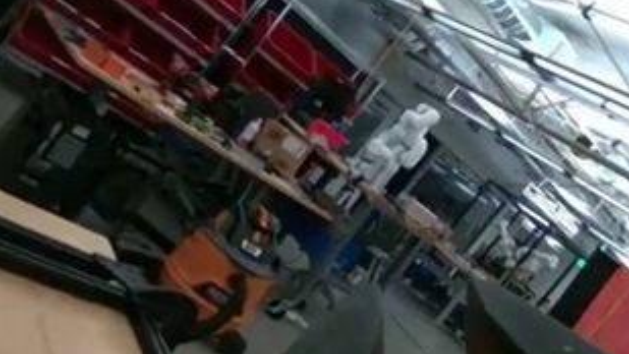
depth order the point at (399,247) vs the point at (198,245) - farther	the point at (399,247)
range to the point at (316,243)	13 ft
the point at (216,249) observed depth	9 ft
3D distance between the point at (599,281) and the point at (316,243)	6 ft
